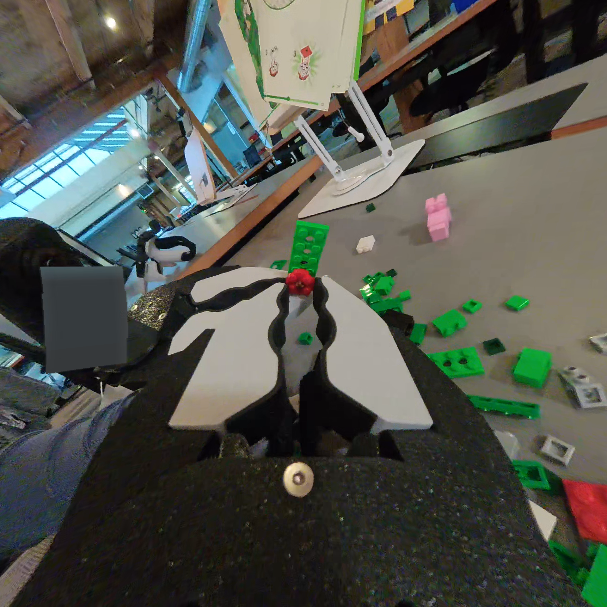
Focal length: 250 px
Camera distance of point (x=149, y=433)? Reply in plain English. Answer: Along the camera's viewing axis, point (x=149, y=433) is 6 centimetres out.
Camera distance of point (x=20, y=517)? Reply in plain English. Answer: Along the camera's viewing axis, point (x=20, y=517) is 21 centimetres out.
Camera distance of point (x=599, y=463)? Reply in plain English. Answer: Along the camera's viewing axis, point (x=599, y=463) is 9 centimetres out.
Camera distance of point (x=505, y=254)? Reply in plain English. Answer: Along the camera's viewing axis, point (x=505, y=254) is 18 centimetres out.
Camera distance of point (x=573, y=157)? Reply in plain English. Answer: Along the camera's viewing axis, point (x=573, y=157) is 21 centimetres out.
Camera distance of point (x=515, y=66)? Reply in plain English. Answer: Along the camera's viewing axis, point (x=515, y=66) is 209 centimetres out.
